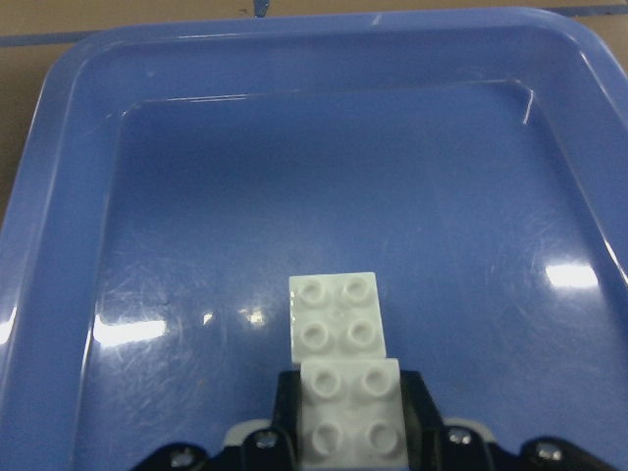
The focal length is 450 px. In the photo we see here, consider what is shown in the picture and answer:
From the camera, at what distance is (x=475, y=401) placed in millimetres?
164

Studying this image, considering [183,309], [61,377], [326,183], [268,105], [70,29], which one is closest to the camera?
[61,377]

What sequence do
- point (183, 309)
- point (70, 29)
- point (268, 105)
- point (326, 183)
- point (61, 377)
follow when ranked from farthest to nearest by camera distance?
point (70, 29) > point (268, 105) > point (326, 183) > point (183, 309) > point (61, 377)

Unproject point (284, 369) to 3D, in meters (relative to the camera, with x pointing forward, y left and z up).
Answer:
(0.169, 0.013, -0.051)

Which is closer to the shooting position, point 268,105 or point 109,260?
point 109,260

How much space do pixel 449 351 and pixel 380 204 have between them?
0.07 m

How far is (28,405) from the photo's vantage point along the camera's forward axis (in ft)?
0.47

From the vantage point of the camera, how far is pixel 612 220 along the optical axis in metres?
0.20

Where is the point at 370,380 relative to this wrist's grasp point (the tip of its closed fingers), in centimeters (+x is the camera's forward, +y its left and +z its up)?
(-1.7, -0.5, 1.4)

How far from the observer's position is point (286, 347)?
0.568 feet

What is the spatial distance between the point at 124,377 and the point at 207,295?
0.04 meters

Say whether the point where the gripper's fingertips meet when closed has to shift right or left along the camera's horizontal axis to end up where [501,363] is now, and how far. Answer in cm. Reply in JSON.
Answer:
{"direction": "right", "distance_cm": 5.8}

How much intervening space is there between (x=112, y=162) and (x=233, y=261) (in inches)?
3.19

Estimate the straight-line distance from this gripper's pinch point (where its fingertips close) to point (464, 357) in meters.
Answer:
0.05

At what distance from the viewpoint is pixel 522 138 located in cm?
22.9

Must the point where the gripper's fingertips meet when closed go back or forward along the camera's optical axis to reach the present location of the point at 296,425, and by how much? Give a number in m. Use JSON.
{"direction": "back", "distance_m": 0.030}

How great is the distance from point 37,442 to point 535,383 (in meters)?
0.17

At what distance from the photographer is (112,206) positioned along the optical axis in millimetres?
205

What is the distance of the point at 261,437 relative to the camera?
0.11 m

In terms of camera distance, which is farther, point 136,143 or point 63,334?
point 136,143

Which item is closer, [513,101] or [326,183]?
[326,183]

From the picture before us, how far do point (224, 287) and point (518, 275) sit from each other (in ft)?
0.40

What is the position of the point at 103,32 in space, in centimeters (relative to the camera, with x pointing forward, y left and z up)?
(21.8, 10.4, 9.6)

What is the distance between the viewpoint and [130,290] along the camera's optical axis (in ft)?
0.60

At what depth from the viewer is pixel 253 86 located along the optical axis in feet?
0.79

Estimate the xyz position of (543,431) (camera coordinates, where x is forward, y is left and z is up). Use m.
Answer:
(0.159, -0.079, -0.070)

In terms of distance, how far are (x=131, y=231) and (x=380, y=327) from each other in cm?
11.6
